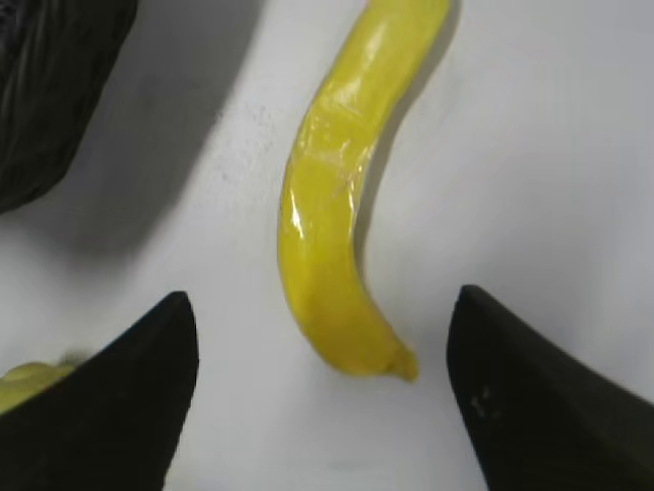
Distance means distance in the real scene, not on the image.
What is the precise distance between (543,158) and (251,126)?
0.393 ft

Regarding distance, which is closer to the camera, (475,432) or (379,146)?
(475,432)

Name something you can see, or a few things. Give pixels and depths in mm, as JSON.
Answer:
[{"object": "banana", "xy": [327, 226], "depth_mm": 197}, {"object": "yellow lemon-like fruit", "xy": [26, 384], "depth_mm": 212}]

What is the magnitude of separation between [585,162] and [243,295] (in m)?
0.151

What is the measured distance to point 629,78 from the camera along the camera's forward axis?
0.634ft

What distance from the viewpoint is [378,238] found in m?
0.211

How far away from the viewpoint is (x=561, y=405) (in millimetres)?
73

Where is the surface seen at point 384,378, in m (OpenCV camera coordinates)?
(0.024, 0.065, 0.217)

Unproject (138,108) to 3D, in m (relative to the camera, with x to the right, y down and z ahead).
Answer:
(-0.083, -0.051, 0.220)

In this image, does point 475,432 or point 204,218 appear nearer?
point 475,432

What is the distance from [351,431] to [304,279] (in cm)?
7.4

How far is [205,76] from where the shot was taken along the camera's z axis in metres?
0.215

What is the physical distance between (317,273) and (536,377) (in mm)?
124

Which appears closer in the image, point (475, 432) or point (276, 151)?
point (475, 432)

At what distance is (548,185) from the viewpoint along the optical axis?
0.658 ft

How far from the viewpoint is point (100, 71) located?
20.9 cm

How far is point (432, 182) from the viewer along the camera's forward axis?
0.206 meters

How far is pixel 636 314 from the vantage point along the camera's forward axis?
0.201 m
